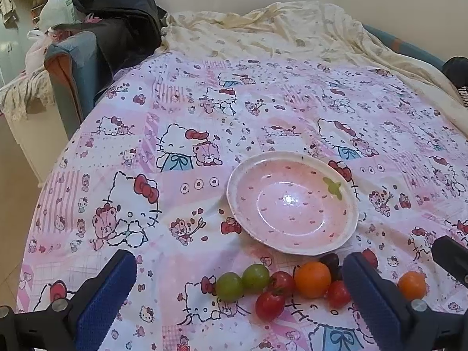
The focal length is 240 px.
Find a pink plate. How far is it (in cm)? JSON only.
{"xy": [290, 201], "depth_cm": 36.7}
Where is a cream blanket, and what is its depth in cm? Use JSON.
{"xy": [306, 31], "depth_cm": 119.3}
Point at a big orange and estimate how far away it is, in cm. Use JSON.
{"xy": [312, 278], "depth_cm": 24.6}
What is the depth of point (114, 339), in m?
0.184
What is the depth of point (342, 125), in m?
0.502
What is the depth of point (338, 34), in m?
1.173
